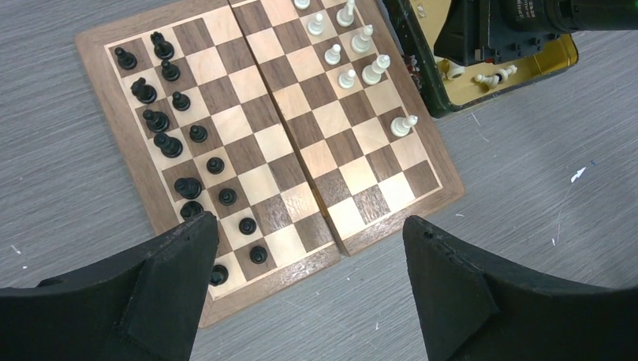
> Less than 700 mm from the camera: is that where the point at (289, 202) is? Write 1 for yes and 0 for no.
1
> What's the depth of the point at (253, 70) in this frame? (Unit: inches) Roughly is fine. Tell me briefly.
From where the picture was taken, the point at (253, 70) is about 13 in away.
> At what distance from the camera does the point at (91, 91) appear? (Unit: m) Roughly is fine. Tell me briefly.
The estimated depth of the point at (91, 91) from the camera is 0.32 m.
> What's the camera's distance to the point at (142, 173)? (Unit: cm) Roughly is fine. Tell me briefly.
The distance from the camera to the point at (142, 173) is 30 cm.
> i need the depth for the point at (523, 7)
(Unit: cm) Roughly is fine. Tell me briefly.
Looking through the camera, the point at (523, 7) is about 24 cm away.
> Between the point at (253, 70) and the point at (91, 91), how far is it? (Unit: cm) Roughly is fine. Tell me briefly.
Straight-line distance, the point at (91, 91) to the point at (253, 70): 16 cm.
